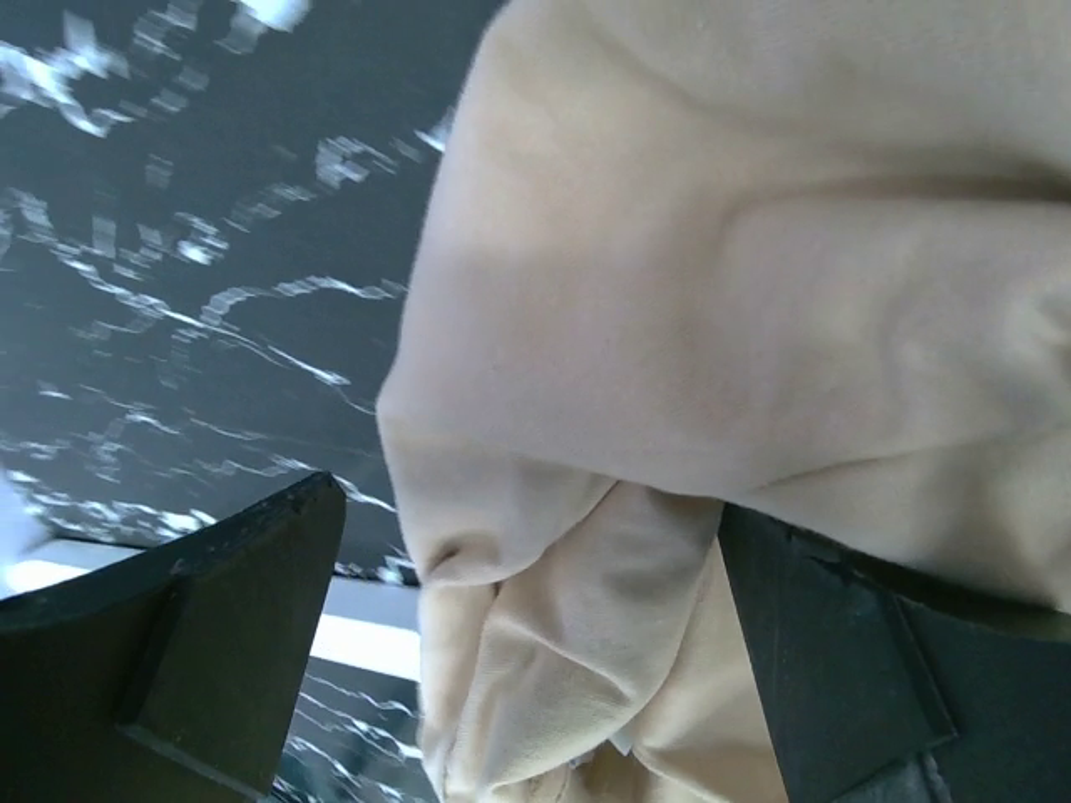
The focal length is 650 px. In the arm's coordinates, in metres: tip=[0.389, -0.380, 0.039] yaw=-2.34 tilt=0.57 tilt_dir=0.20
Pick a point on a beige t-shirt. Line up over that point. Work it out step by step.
Beige t-shirt: at (703, 251)
Going straight down, the gripper lands at: (529, 492)
Offset right in the picture ≈ 0.031 m
Offset up in the picture ≈ 0.062 m
Picture right, in the arm's axes = (cos(yaw), sin(yaw)) = (cos(-2.34), sin(-2.34)) = (-0.696, -0.718)
Picture up, in the arm's axes = (-sin(yaw), cos(yaw)) = (0.718, -0.696)
Move = offset right × picture right + offset up × picture up = 0.031 × (-0.696, -0.718) + 0.062 × (0.718, -0.696) = (0.023, -0.065) m
Target = tip + move = (0.389, -0.380) + (0.023, -0.065) = (0.412, -0.445) m
Length of the move = √(0.023² + (-0.065)²) = 0.069 m
Lined up to begin with (within 0.02 m)? 0.069 ≥ 0.02, so no
